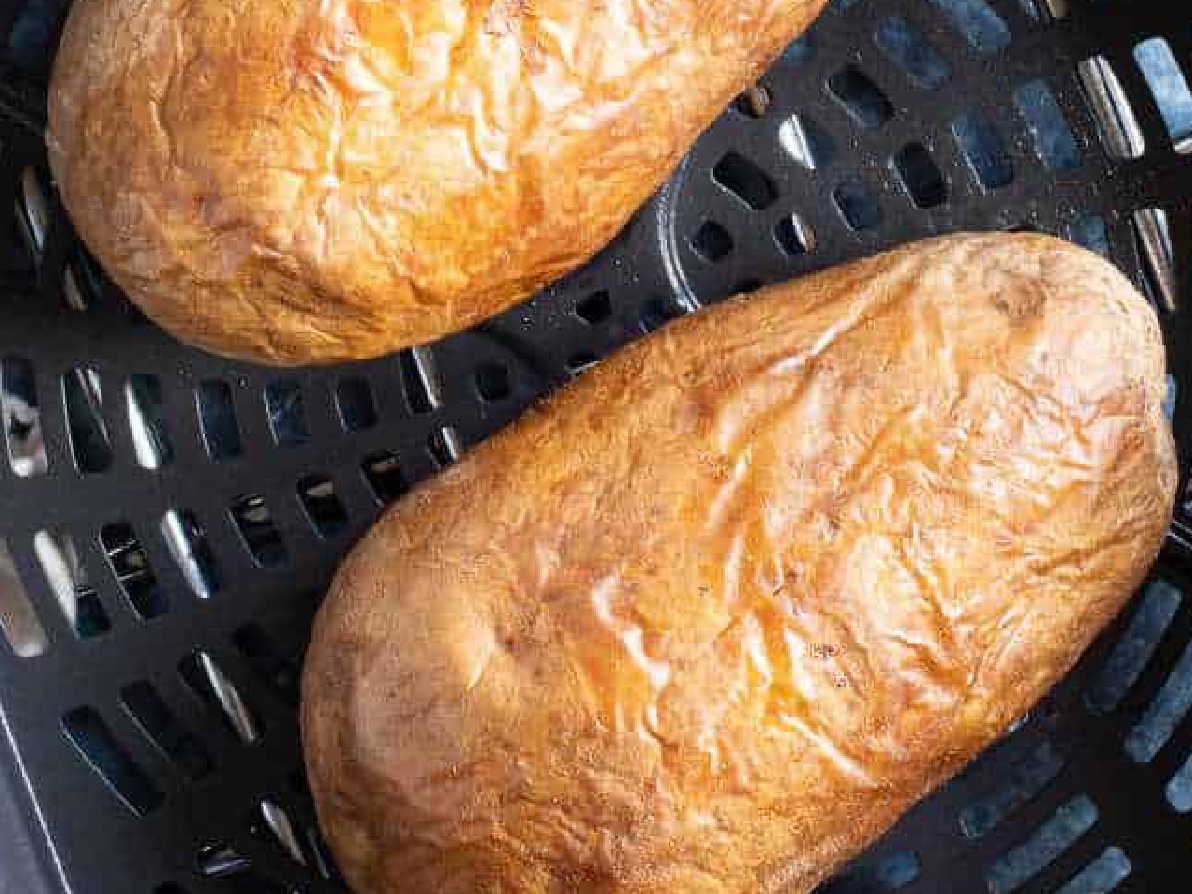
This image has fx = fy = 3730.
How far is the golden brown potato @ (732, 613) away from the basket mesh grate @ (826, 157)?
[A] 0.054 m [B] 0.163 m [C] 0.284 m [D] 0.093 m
[D]
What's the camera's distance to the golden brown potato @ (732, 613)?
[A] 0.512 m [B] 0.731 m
[A]
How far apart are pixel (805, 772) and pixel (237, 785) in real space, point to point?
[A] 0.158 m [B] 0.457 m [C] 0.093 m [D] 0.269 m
[C]
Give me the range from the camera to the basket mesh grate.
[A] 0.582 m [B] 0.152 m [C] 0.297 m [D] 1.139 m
[A]
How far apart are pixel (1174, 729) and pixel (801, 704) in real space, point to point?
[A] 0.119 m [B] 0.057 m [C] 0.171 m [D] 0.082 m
[D]
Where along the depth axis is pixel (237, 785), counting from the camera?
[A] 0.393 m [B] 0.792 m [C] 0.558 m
[C]
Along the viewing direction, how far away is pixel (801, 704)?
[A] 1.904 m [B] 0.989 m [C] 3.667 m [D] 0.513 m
[D]
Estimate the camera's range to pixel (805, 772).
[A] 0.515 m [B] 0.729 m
[A]
